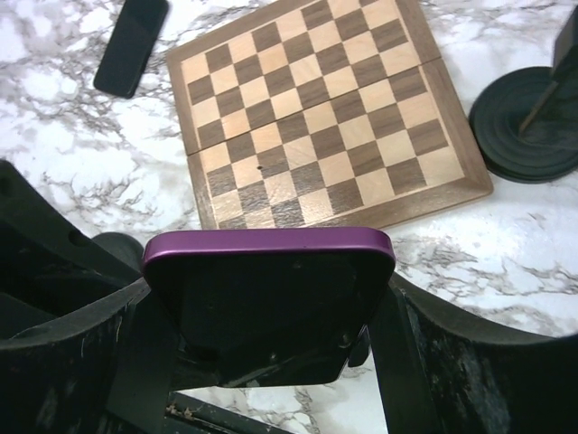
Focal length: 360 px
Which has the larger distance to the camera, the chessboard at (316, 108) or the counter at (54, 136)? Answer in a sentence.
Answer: Comparing the counter at (54, 136) and the chessboard at (316, 108), the more distant object is the counter.
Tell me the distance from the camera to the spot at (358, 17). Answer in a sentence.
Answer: The range from the camera to the spot at (358, 17) is 37.7 cm.
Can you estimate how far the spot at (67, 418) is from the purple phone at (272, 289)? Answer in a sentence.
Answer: The straight-line distance between the purple phone at (272, 289) and the spot at (67, 418) is 5.7 cm.
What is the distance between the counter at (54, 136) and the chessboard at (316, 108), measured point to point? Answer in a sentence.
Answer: The distance of the counter at (54, 136) from the chessboard at (316, 108) is about 38.7 cm.
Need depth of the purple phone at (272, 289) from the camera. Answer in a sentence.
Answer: The camera's distance to the purple phone at (272, 289) comes out to 10.7 cm.
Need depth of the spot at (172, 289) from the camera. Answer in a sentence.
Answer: The spot at (172, 289) is at a depth of 10.6 cm.
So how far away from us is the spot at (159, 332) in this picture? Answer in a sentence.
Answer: The distance from the camera to the spot at (159, 332) is 11.2 cm.
